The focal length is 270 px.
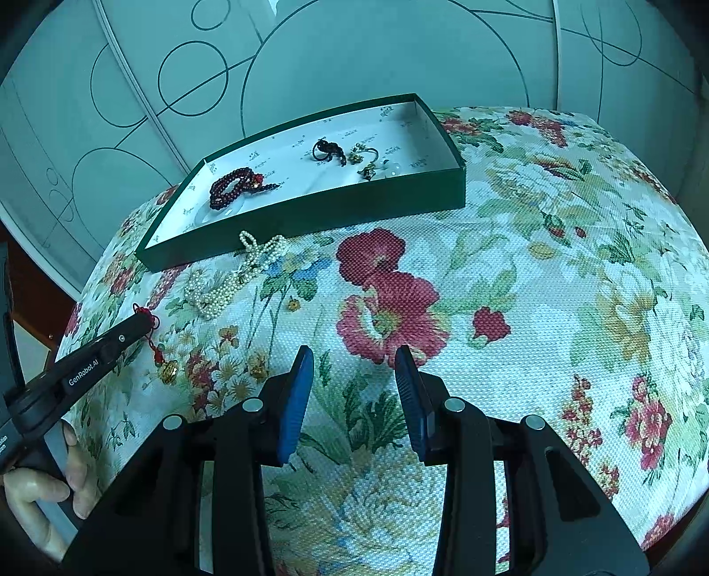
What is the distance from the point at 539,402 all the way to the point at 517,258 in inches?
3.53

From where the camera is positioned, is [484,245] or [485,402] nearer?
[485,402]

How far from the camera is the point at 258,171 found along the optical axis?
1.042 ft

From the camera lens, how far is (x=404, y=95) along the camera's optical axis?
282 millimetres

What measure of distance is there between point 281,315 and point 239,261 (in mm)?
78

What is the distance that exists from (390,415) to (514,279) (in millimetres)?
104

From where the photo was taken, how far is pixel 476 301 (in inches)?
5.55

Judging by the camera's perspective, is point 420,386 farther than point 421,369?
No

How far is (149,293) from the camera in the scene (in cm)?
23.3

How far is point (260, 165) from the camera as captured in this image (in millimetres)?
329

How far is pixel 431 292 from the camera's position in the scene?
0.500ft

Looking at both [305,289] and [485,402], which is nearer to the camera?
[485,402]

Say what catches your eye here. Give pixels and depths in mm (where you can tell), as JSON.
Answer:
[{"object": "flowered cushion", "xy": [554, 266], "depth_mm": 138}, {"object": "small gold charm", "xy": [169, 371], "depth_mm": 167}, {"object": "cord", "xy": [155, 348]}]

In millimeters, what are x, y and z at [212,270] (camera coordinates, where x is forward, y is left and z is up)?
(222, 128, 14)

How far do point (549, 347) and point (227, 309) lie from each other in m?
0.210

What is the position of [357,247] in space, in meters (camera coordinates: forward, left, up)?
(0.189, -0.001, 0.027)

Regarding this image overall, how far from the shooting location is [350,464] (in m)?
0.108

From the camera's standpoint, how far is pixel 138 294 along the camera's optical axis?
24.2 cm
